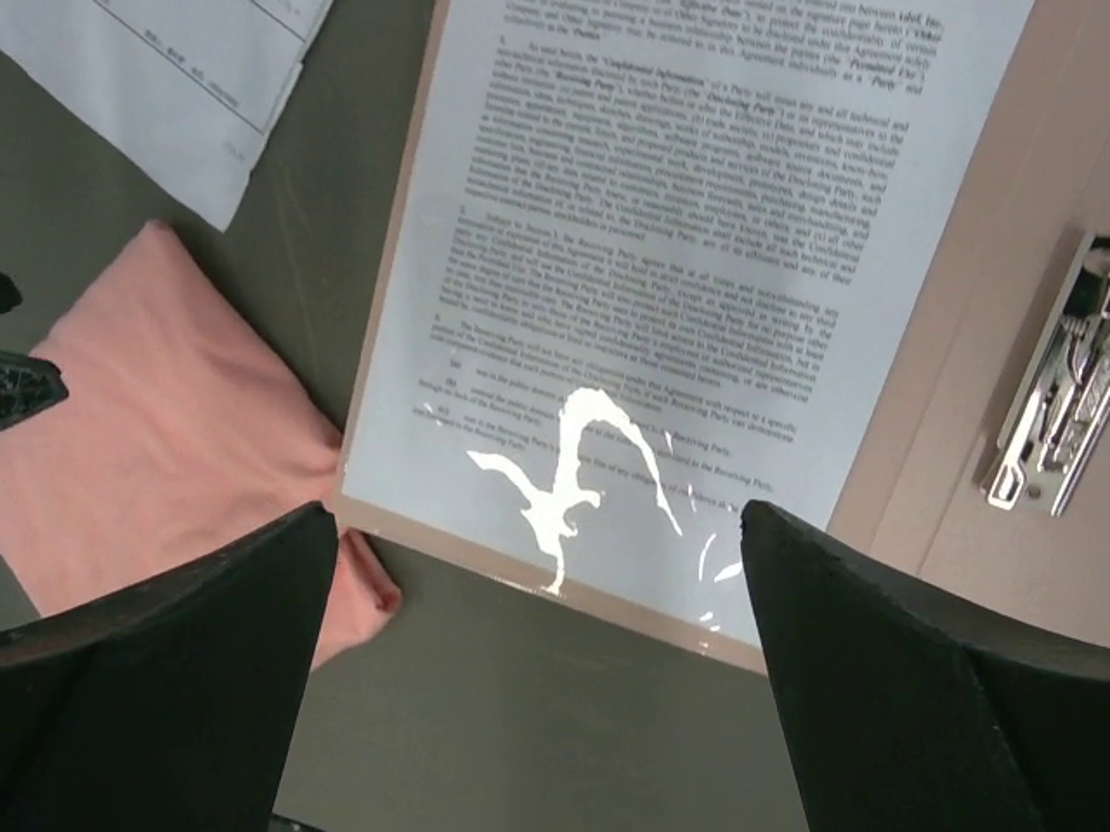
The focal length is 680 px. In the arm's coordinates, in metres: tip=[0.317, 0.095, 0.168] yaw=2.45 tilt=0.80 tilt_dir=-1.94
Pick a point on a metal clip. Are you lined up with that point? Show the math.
Metal clip: pixel (1053, 425)
Spot straight below the gripper: (650, 430)
Gap right in the image ≈ 0.147 m
Gap up in the image ≈ 0.009 m
Image right, in the arm's axes = (cos(yaw), sin(yaw)) = (cos(2.45), sin(2.45)) = (-0.770, 0.638)
Image up, in the arm's axes = (-sin(yaw), cos(yaw)) = (-0.638, -0.770)
Move = gap right * image right + gap up * image up = 0.147 * (-0.770, 0.638) + 0.009 * (-0.638, -0.770) = (-0.119, 0.087) m
Target = tip + move = (0.317, 0.095) + (-0.119, 0.087) = (0.198, 0.182) m
Length of the move = sqrt((-0.119)^2 + 0.087^2) = 0.147 m
Lined up (within 0.02 m)? 0.147 >= 0.02, so no
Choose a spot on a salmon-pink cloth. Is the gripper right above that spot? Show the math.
Salmon-pink cloth: pixel (186, 437)
Spot straight below the gripper: (650, 430)
Gap right in the image ≈ -0.237 m
Gap up in the image ≈ -0.013 m
Image right, in the arm's axes = (cos(yaw), sin(yaw)) = (cos(2.45), sin(2.45)) = (-0.770, 0.638)
Image up, in the arm's axes = (-sin(yaw), cos(yaw)) = (-0.638, -0.770)
Move = gap right * image right + gap up * image up = -0.237 * (-0.770, 0.638) + (-0.013) * (-0.638, -0.770) = (0.191, -0.141) m
Target = tip + move = (0.317, 0.095) + (0.191, -0.141) = (0.508, -0.046) m
Length of the move = sqrt(0.191^2 + (-0.141)^2) = 0.237 m
Lined up (within 0.02 m)? 0.237 >= 0.02, so no
